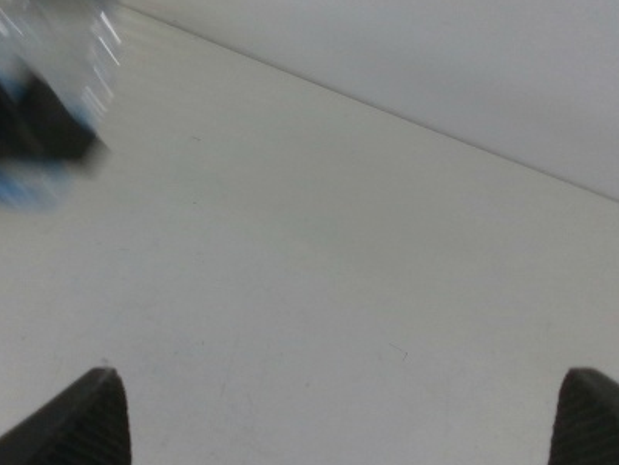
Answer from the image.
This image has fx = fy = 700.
Input: What distance is point column 524, row 311 from the camera at?
Output: Roughly 53.8 cm.
Input: What's the camera's distance to point column 528, row 76?
Output: Roughly 55.5 cm.
Input: What's the distance to point column 343, row 319 from the camera position?
Output: Roughly 53.8 cm.
Input: Is point column 277, row 201 less than 30 cm from the camera?
Output: No.
Input: Estimate the true distance between point column 343, row 319 and point column 133, row 158.
Output: Roughly 24.8 cm.
Input: Is point column 133, row 158 out past 100 cm from the camera?
Output: No.
Input: How much distance separates the camera from point column 612, row 268?
Output: Roughly 56.1 cm.
